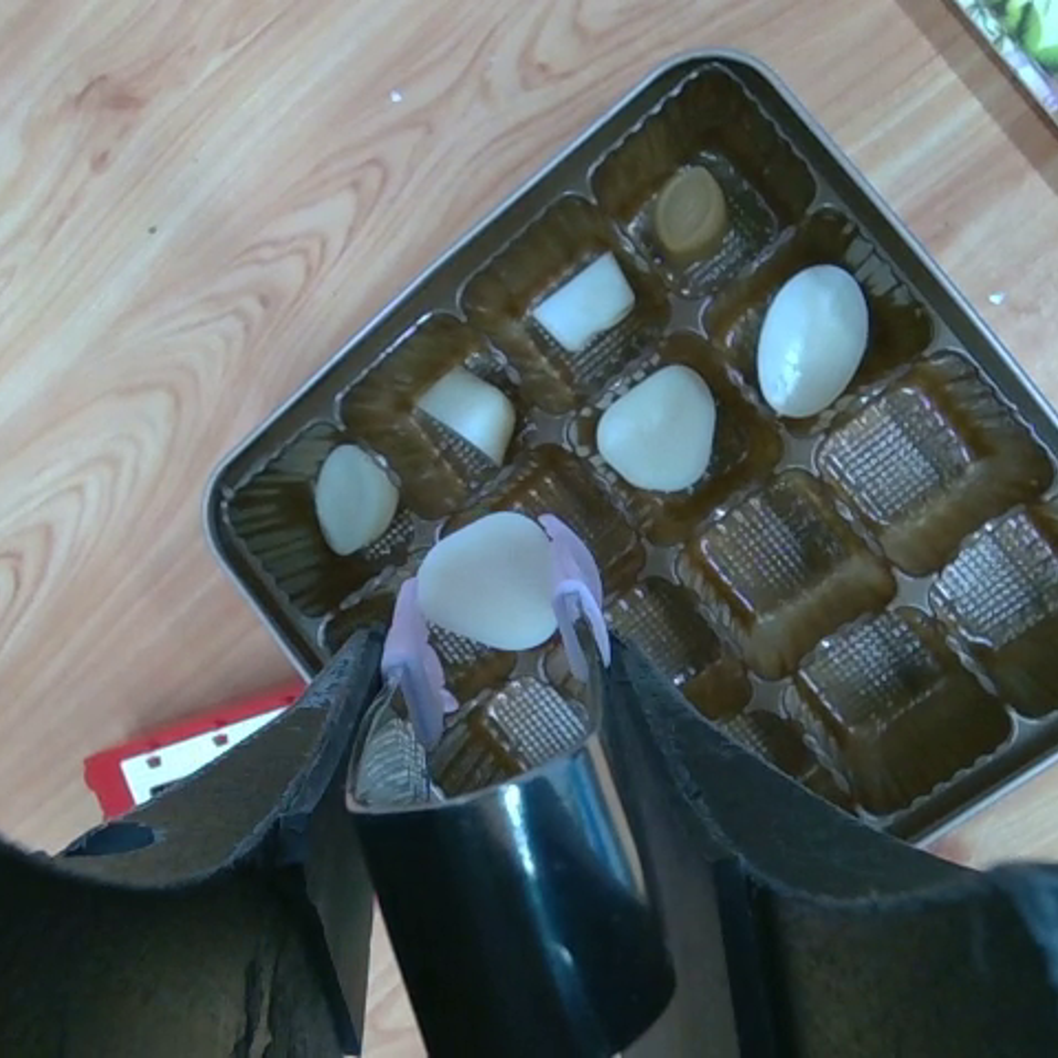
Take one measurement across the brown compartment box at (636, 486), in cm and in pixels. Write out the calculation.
True span ≈ 18.3 cm
Opposite edges: (443, 260), (930, 830)
Span in the image = sqrt((930 - 443)^2 + (830 - 260)^2) = 750 px
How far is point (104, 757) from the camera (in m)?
0.30
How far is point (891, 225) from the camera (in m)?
0.21
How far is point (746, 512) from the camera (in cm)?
26.9
